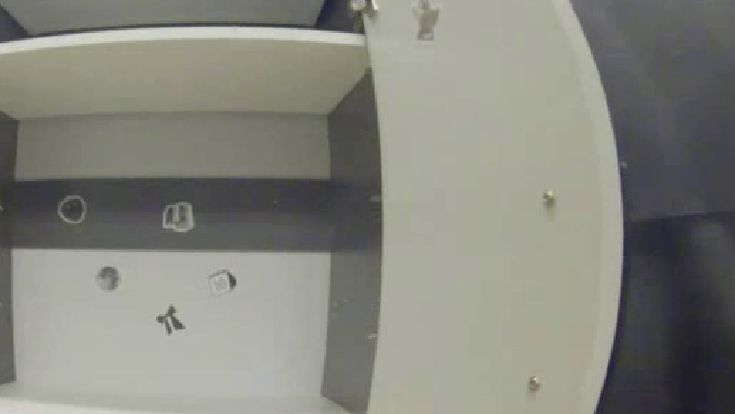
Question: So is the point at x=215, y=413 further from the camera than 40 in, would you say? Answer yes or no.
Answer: no

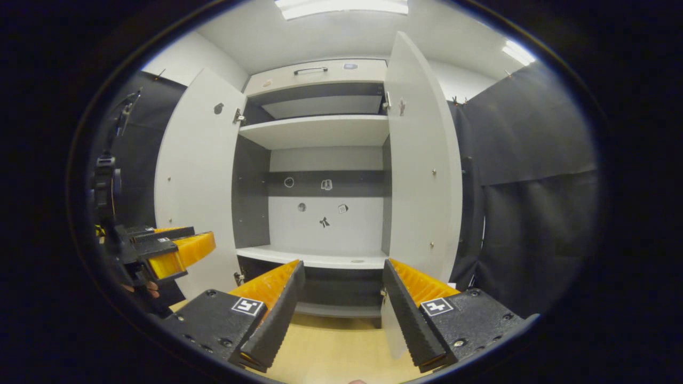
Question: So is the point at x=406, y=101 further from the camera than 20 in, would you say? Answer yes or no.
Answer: no

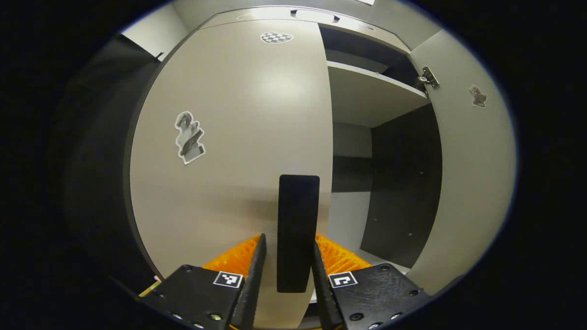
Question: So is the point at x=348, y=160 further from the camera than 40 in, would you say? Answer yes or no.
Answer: no

